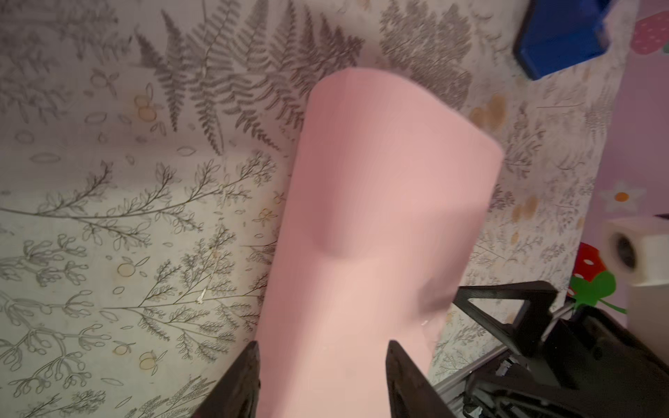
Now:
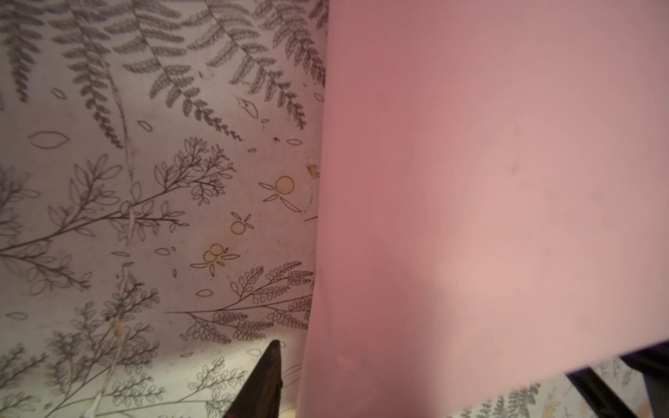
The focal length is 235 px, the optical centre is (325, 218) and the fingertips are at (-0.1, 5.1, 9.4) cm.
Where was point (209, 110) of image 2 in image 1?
[264, 134]
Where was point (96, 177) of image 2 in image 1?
[208, 171]
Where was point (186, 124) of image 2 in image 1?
[252, 142]
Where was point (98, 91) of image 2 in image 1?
[210, 125]
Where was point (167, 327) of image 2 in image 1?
[239, 254]
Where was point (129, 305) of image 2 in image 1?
[221, 241]
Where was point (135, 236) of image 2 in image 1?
[225, 203]
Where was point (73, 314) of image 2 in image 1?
[194, 245]
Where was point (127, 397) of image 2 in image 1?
[218, 291]
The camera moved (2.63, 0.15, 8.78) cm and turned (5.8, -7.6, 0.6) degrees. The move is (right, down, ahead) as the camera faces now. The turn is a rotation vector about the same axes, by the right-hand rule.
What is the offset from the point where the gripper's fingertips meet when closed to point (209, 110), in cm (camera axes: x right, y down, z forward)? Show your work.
In image 1: (264, 134)
Lens distortion: small
Corrected for the turn = (264, 134) rotated by (-5.8, 7.6, -0.6) degrees = (297, 162)
Disparity in x = 297 − 209 = 88 px
Pixels from centre = 297 − 325 = -28 px
Depth = (focal length × move right − pixels from centre × move ahead) / disparity = (235 × 2.63 − (-28) × 8.78) / 88 = (618.05 − (-245.84)) / 88 = 863.89 / 88 = 9.8 cm
Right of the camera ≈ -4.8 cm
Down from the camera ≈ -4.3 cm
Offset = (right, down, depth) − fingertips = (-4.8, -4.3, 9.8) − (-0.1, 5.1, 9.4) = (-4.7, -9.4, 0.4) cm
Between the fingers? no
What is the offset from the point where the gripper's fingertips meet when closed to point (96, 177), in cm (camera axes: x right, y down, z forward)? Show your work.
In image 1: (208, 171)
Lens distortion: small
Corrected for the turn = (208, 171) rotated by (-5.8, 7.6, -0.6) degrees = (246, 198)
Disparity in x = 246 − 96 = 150 px
Pixels from centre = 246 − 325 = -79 px
Depth = (focal length × move right − pixels from centre × move ahead) / disparity = (235 × 2.63 − (-79) × 8.78) / 150 = (618.05 − (-693.62)) / 150 = 1311.67 / 150 = 8.7 cm
Right of the camera = (x − centre x) × depth / focal length = (96 − 325) × 8.7 / 235 = -8.5 cm
Down from the camera = (y − centre y) × depth / focal length = (177 − 218) × 8.7 / 235 = -1.5 cm
Offset = (right, down, depth) − fingertips = (-8.5, -1.5, 8.7) − (-0.1, 5.1, 9.4) = (-8.4, -6.6, -0.7) cm
Between the fingers? no
